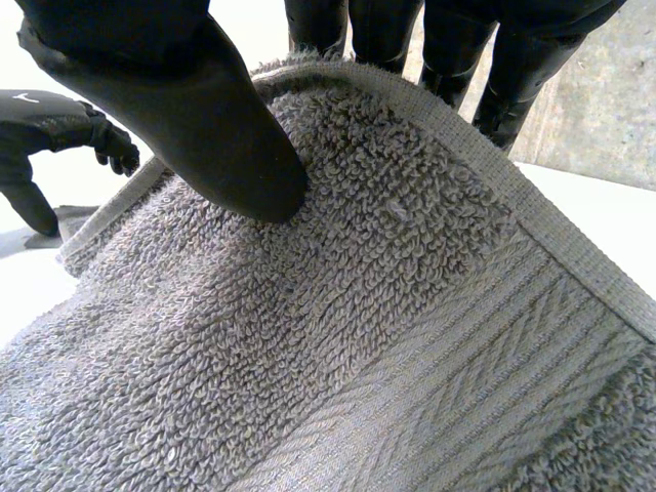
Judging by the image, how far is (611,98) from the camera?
0.538 m

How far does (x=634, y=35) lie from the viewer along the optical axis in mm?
500

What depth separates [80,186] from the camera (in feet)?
1.696

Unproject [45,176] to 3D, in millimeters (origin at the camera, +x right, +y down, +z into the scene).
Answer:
(-371, -88, 532)

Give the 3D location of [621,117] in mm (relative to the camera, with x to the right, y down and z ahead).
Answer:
(399, -168, 536)

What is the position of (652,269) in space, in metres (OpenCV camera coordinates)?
(0.300, 0.024, 0.365)

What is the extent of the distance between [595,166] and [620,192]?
60 mm

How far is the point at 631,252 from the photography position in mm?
393

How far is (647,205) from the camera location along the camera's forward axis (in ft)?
1.635

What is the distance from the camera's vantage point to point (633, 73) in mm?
512

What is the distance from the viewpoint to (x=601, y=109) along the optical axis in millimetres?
549

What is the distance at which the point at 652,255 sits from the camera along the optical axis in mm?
386

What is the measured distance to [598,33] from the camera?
1.719ft

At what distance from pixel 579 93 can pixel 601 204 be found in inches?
6.78
